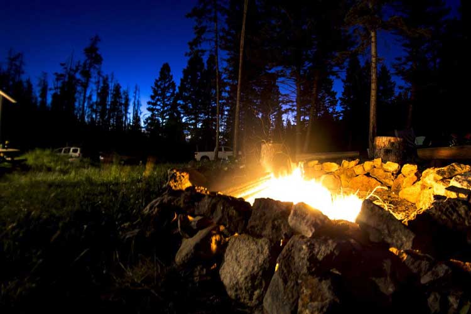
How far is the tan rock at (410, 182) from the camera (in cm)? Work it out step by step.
Edges: (402, 184), (417, 178)
True size ≈ 31.7 cm
Apparent size = √((417 − 402)² + (184 − 178)²) = 16 px
Focal length ≈ 250 px
Distance = focal length × true size / apparent size = 250 × 31.7 / 16 = 495.3 cm
